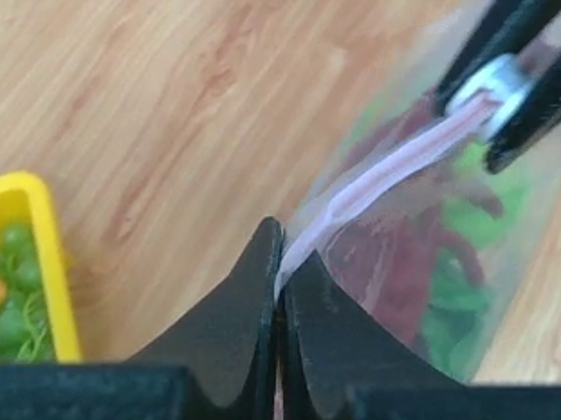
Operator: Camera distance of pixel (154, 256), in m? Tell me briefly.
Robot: About 0.469 m.
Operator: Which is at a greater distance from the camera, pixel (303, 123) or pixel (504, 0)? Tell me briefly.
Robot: Pixel (303, 123), I'd say.
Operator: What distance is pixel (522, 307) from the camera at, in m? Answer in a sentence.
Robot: Pixel (522, 307) sits about 0.451 m away.
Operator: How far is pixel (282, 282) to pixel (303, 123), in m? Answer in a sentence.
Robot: My estimate is 0.398 m.
